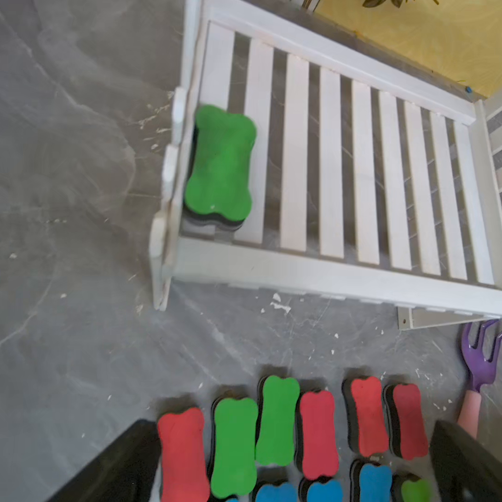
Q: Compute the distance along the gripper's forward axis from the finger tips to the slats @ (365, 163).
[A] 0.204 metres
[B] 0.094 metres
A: A
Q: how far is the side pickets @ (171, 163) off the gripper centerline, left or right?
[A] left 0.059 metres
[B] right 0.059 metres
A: A
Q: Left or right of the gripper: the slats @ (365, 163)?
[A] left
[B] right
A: B
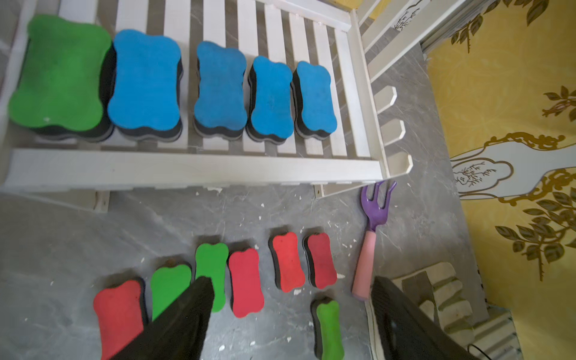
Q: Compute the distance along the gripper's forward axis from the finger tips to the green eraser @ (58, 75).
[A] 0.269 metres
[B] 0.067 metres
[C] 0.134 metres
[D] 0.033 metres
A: B
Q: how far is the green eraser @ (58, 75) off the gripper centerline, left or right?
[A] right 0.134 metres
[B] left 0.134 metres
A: B
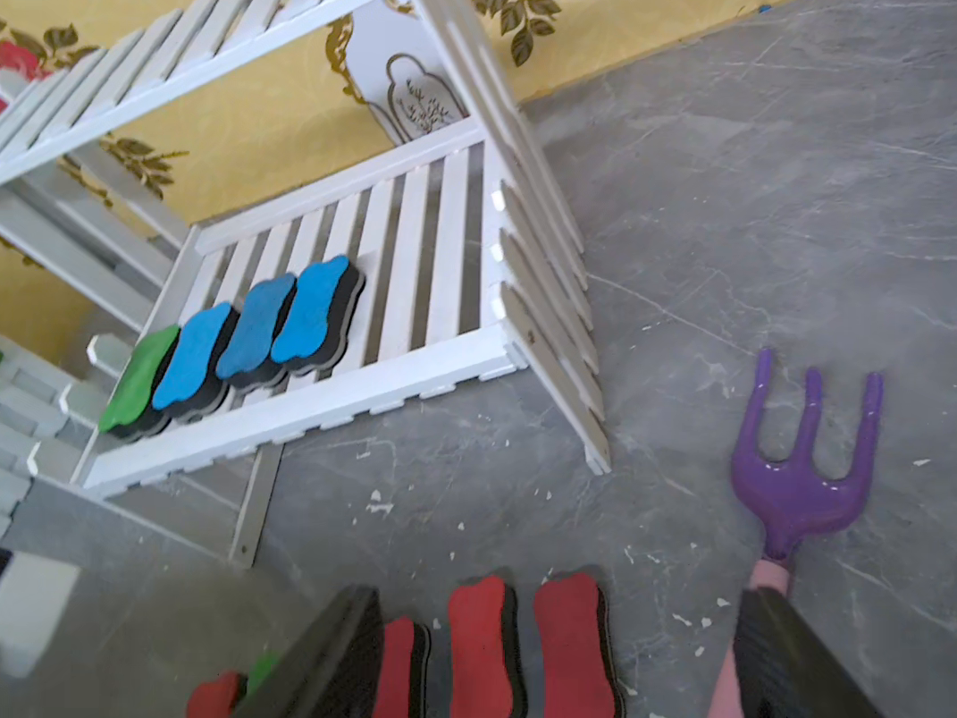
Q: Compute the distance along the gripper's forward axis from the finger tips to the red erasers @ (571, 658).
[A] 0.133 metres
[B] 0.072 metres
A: A
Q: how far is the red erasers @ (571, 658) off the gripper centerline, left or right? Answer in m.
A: right 0.012 metres
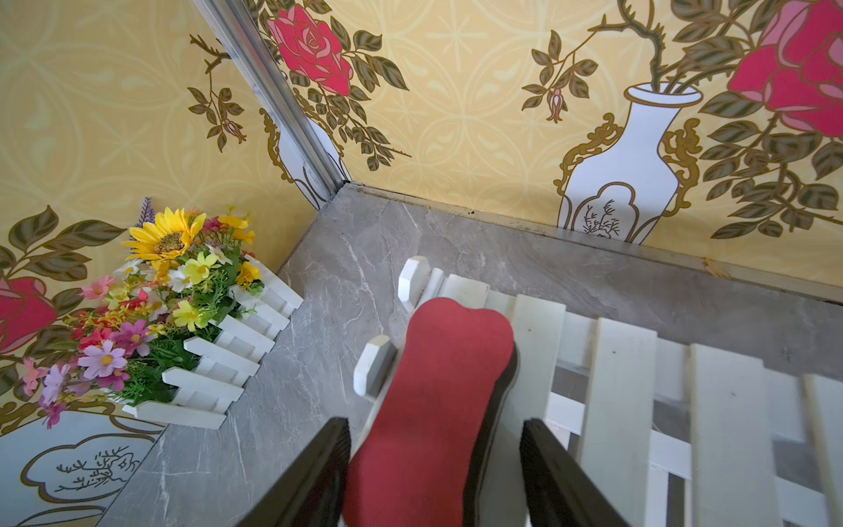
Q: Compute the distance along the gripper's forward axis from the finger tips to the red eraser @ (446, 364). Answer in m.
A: 0.012 metres
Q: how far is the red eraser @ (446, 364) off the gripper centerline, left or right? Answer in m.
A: right 0.005 metres
